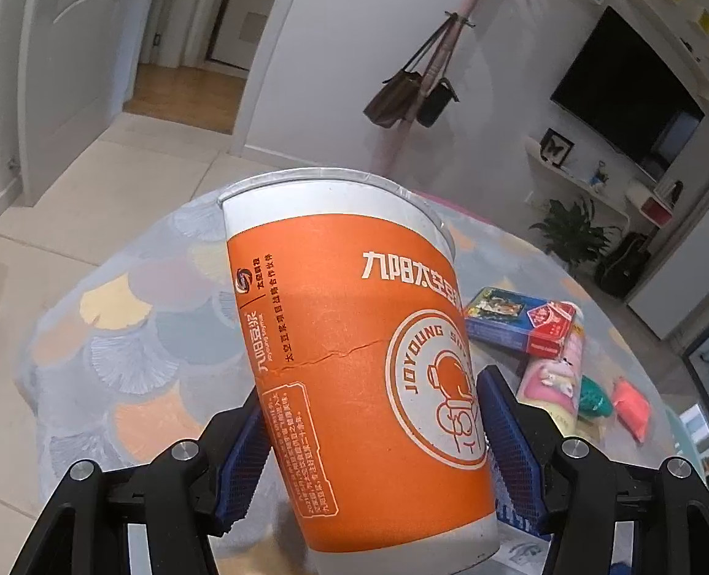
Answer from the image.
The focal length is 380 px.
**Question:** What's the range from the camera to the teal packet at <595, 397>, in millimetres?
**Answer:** Around 267 millimetres.

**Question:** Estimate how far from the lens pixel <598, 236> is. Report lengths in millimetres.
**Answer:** Around 1812 millimetres.

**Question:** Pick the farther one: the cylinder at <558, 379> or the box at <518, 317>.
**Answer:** The box.

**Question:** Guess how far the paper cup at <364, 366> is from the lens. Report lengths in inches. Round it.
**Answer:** Around 4 inches.

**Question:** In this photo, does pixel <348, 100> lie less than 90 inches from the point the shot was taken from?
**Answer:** Yes.

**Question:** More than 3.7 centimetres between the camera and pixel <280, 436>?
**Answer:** Yes.

